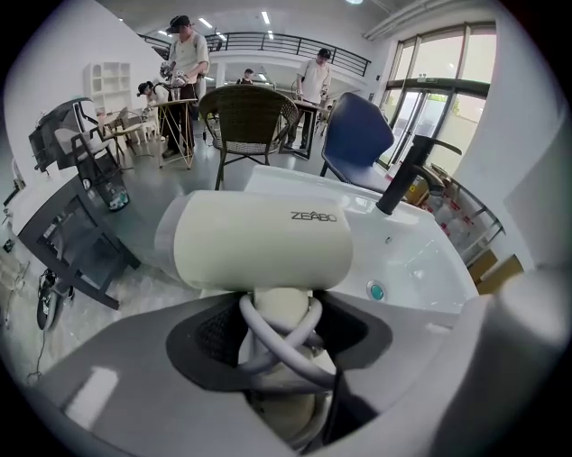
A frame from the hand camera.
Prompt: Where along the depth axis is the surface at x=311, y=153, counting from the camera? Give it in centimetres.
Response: roughly 213.5 cm

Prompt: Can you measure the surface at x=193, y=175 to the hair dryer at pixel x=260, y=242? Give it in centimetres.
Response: roughly 143.7 cm

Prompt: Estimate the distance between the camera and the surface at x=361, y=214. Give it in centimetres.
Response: roughly 25.1 cm

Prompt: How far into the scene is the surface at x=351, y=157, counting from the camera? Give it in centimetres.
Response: roughly 71.0 cm

